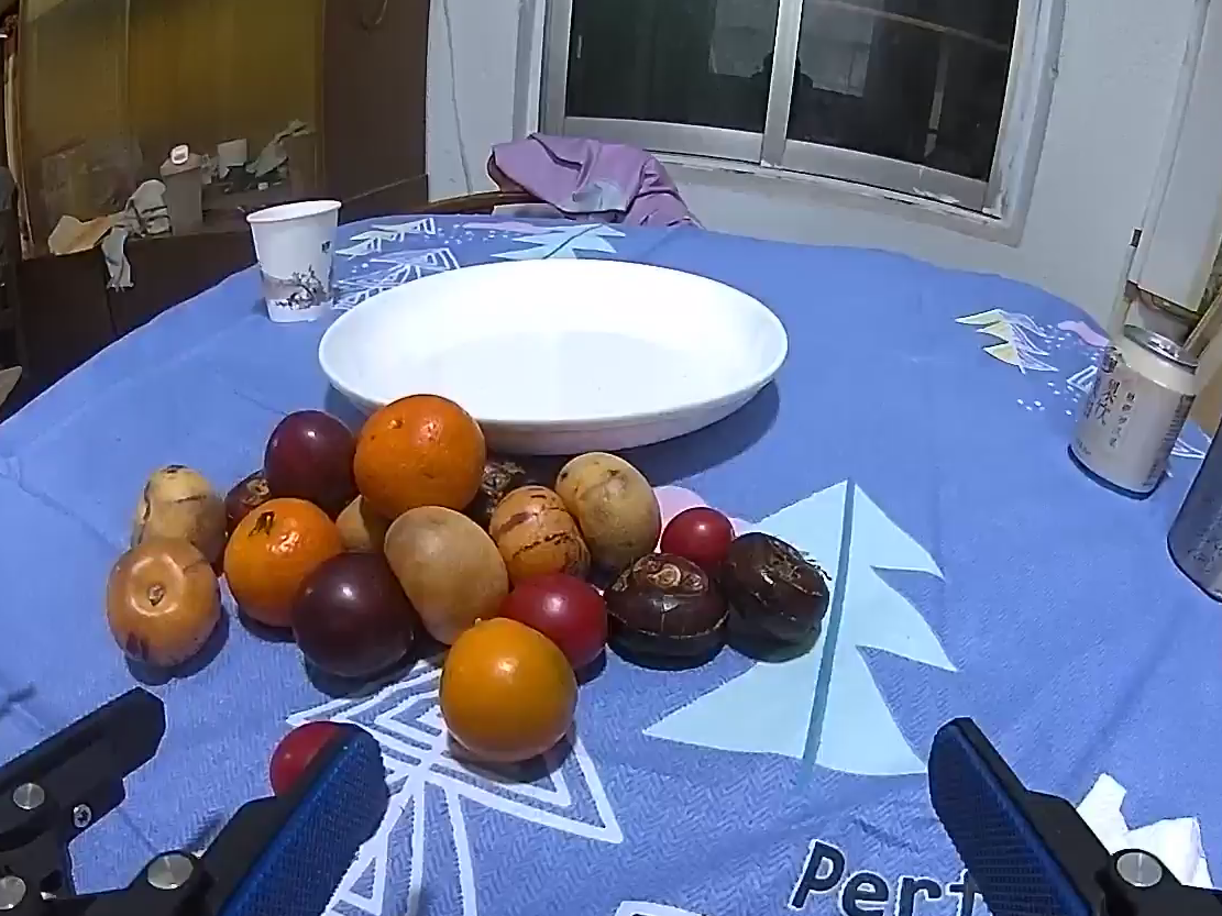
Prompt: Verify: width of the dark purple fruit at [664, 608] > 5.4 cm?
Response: No.

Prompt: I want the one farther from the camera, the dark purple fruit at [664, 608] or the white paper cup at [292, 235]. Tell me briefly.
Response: Farther: the white paper cup

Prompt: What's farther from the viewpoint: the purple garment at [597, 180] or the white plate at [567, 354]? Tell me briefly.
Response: Probably the purple garment.

